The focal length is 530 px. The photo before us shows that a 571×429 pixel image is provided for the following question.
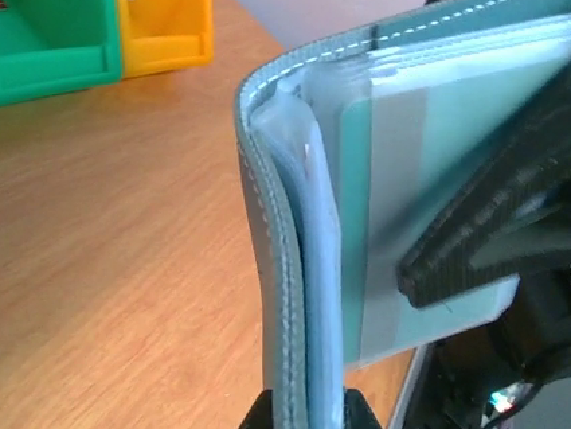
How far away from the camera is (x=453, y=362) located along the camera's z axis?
45.8 cm

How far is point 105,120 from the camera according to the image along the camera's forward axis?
1.397 feet

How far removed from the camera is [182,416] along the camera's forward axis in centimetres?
31.0

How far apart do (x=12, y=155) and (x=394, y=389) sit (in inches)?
13.24

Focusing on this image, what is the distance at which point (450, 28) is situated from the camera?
10.9 cm

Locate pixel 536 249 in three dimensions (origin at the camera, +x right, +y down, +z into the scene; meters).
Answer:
(0.061, 0.008, 0.125)

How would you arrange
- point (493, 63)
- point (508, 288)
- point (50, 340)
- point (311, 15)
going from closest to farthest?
1. point (493, 63)
2. point (508, 288)
3. point (50, 340)
4. point (311, 15)

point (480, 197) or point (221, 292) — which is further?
point (221, 292)

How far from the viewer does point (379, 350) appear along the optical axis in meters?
0.139

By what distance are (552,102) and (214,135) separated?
41.2cm

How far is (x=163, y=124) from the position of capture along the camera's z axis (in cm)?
46.4

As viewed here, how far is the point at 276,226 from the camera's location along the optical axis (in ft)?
0.250

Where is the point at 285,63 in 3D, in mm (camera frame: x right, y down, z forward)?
(0, -27, 96)

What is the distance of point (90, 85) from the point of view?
402 mm

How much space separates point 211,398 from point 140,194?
161mm

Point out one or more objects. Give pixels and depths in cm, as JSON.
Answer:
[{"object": "green bin", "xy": [42, 34], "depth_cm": 43.4}]

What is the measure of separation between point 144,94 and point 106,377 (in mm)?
266

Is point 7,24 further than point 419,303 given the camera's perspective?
Yes
